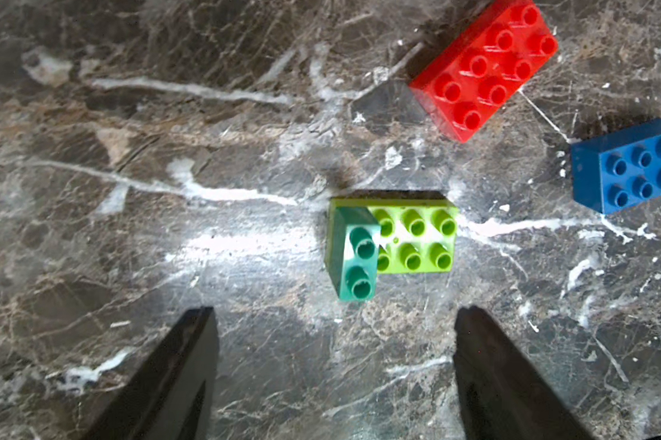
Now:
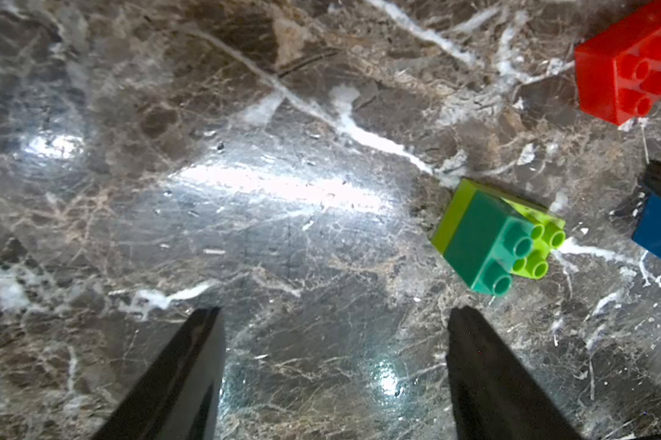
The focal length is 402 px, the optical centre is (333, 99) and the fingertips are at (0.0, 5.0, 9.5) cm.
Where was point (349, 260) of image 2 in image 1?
[248, 301]
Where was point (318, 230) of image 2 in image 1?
[207, 283]
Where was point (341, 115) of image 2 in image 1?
[185, 183]
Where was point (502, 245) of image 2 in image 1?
[352, 252]
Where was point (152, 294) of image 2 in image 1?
[81, 370]
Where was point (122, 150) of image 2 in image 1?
[16, 264]
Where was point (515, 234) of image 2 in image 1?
[357, 239]
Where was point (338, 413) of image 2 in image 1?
out of view
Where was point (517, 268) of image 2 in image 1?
[385, 268]
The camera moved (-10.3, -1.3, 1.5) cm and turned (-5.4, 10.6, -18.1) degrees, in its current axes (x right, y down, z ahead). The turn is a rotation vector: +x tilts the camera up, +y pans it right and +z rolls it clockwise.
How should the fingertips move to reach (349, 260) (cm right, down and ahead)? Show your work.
Match in image 1: (248, 301)
Lens distortion: small
Without the rotation = (248, 301) rotated by (5.4, -10.6, 18.1) degrees = (116, 220)
Shift in x = 116 - 349 = -233 px
Pixels from centre = 116 - 333 = -217 px
Depth = (focal length × move right - pixels from centre × move ahead) / shift = (402 × (-10.3) - (-217) × 1.5) / (-233) = (-4140.6 - (-325.5)) / (-233) = -3815.1 / (-233) = 16.4 cm
Right of the camera ≈ 0.6 cm
Down from the camera ≈ 6.1 cm
Offset = (right, down, depth) - fingertips = (0.6, 6.1, 16.4) - (0.0, 5.0, 9.5) = (0.6, 1.1, 6.9) cm
Would the fingertips close on that exact spot? no
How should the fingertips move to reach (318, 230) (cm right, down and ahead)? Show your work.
Match in image 1: (207, 283)
Lens distortion: small
Without the rotation = (207, 283) rotated by (5.4, -10.6, 18.1) degrees = (77, 192)
Shift in x = 77 - 318 = -241 px
Pixels from centre = 77 - 333 = -256 px
Depth = (focal length × move right - pixels from centre × move ahead) / shift = (402 × (-10.3) - (-256) × 1.5) / (-241) = (-4140.6 - (-384)) / (-241) = -3756.6 / (-241) = 15.6 cm
Right of the camera ≈ -0.6 cm
Down from the camera ≈ 4.8 cm
Offset = (right, down, depth) - fingertips = (-0.6, 4.8, 15.6) - (0.0, 5.0, 9.5) = (-0.6, -0.2, 6.1) cm
Would the fingertips close on that exact spot? no
